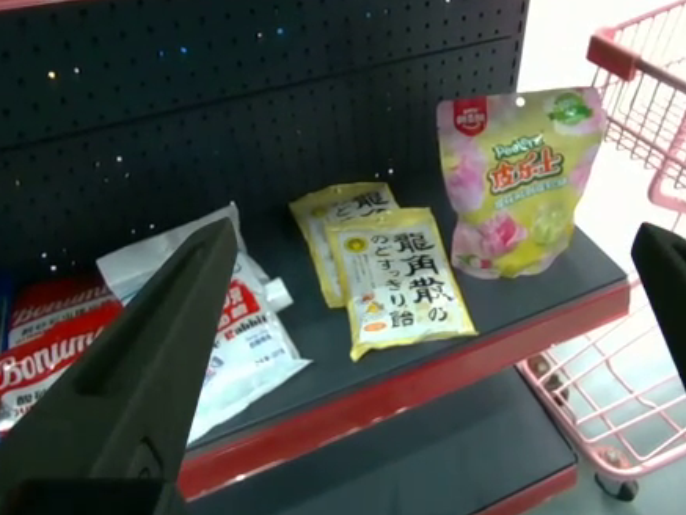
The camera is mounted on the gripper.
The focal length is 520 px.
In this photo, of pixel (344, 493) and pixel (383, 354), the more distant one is pixel (344, 493).
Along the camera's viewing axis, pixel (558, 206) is 54 centimetres out.
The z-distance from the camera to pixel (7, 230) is 60 centimetres.
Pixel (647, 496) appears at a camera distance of 87 centimetres.
